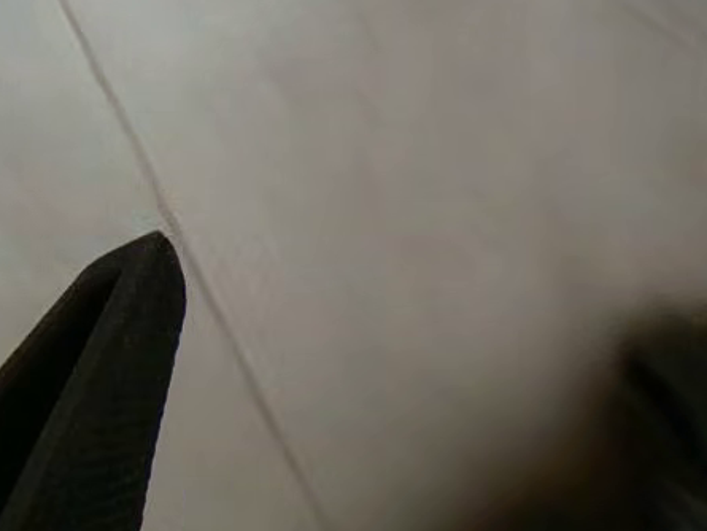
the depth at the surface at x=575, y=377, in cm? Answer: 62.0 cm
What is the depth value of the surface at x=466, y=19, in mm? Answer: 519 mm
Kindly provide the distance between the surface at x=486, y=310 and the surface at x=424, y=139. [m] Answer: 0.112 m
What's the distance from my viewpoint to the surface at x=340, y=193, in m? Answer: 0.548 m
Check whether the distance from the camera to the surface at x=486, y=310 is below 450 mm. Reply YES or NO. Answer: NO
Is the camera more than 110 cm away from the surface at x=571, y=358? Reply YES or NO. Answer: NO
